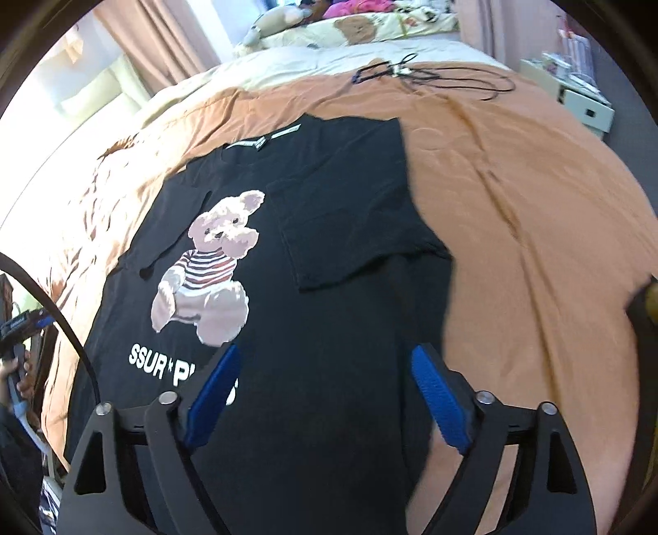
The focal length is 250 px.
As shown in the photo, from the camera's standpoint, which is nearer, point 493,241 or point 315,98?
point 493,241

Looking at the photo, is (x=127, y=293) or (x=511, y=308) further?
(x=127, y=293)

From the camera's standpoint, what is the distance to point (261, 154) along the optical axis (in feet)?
1.161

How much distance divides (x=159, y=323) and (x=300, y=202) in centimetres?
20.7

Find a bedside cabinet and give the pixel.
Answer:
[583,106]

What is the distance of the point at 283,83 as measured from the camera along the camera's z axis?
537 mm

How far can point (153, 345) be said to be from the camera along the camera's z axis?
235 mm

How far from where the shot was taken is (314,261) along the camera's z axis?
0.746ft

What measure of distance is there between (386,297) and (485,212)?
0.131 metres

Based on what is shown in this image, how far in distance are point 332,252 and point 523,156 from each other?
10.58 inches

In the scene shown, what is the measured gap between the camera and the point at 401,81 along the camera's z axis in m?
0.399

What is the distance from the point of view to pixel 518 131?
24.8 cm

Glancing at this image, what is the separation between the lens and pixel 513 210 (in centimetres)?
20.2

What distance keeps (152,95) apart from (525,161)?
1.638 meters

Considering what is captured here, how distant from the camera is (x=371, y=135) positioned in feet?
1.001

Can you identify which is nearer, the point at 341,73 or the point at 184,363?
the point at 184,363

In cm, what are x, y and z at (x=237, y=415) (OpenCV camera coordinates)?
(-6.8, 10.5, 17.4)

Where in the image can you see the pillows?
(370, 29)

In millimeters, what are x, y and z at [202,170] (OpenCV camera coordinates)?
(-216, -186, 390)
